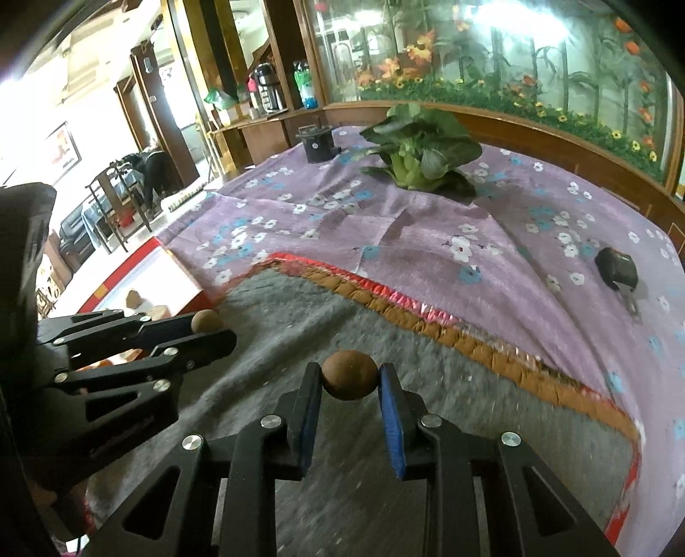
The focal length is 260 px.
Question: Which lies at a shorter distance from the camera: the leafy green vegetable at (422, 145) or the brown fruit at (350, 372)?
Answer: The brown fruit

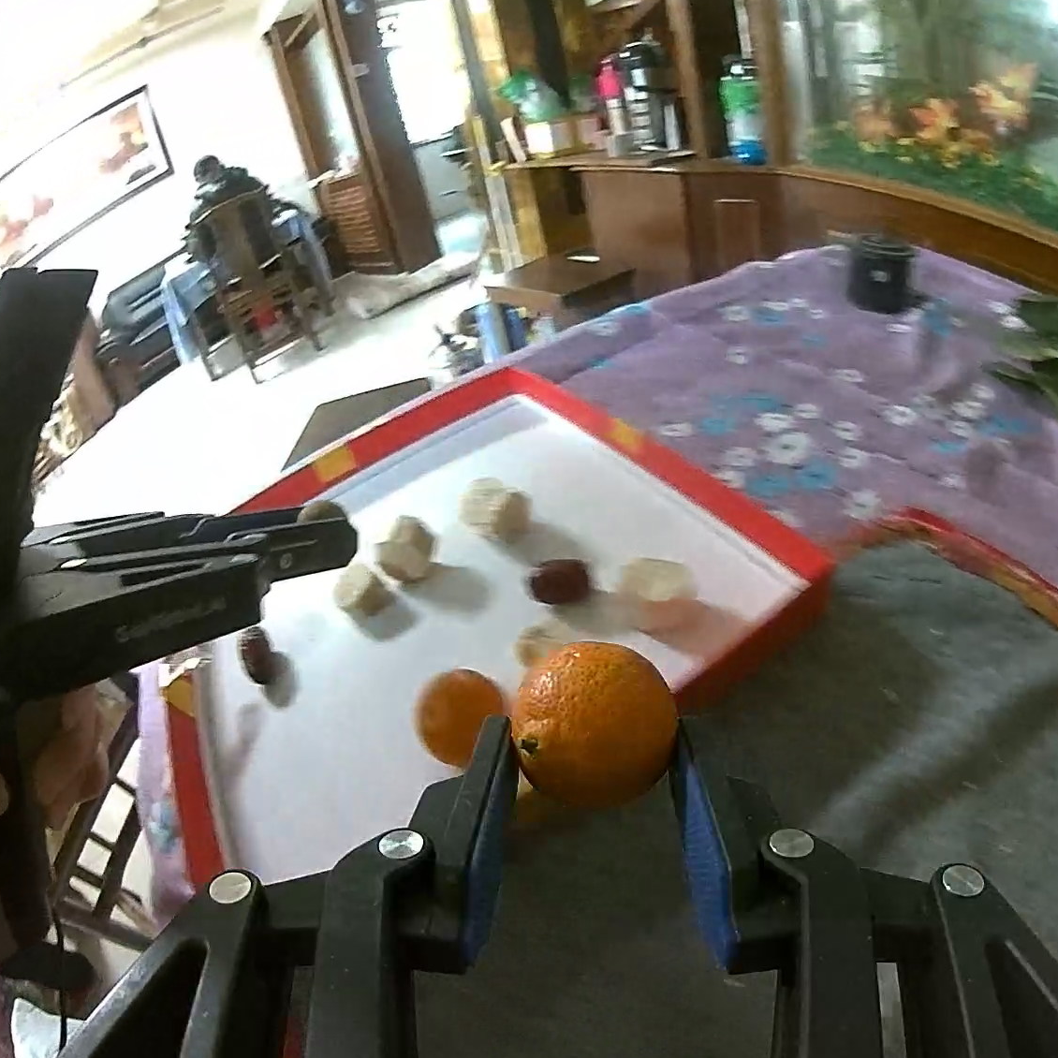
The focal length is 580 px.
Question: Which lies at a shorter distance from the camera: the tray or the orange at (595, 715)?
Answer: The orange

